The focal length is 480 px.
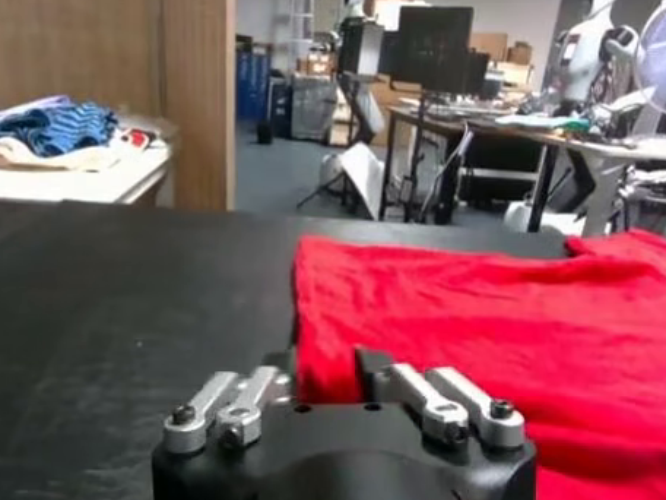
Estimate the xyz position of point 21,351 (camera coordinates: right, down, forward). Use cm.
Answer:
(-18.7, 6.1, 27.8)

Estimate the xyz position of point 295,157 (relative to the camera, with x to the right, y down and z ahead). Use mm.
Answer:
(-418, -1022, 5282)

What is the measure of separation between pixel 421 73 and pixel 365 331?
79.99 inches

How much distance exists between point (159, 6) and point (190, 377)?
1.227m

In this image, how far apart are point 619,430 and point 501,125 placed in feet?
6.165

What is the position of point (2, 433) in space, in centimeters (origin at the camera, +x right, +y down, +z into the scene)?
(-15.6, 8.6, 21.8)

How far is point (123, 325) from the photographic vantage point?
31.8cm

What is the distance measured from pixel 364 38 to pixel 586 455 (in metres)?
2.928

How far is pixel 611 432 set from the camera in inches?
9.94

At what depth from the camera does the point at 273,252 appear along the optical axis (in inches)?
18.34

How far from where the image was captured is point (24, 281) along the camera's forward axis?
0.358 meters

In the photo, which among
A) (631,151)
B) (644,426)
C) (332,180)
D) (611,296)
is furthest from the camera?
(332,180)

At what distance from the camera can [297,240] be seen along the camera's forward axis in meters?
0.501

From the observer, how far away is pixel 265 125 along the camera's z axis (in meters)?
6.027

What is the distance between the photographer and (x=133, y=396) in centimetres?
25.3

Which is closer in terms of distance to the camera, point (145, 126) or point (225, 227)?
point (225, 227)

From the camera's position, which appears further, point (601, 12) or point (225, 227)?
point (601, 12)

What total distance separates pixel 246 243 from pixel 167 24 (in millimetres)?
983

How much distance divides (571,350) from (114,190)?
0.602 metres

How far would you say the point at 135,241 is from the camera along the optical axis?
1.496 feet

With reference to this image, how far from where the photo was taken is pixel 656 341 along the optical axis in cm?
34.7

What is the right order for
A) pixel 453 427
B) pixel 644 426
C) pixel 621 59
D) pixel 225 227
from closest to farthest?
pixel 453 427, pixel 644 426, pixel 225 227, pixel 621 59

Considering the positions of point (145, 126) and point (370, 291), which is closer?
point (370, 291)
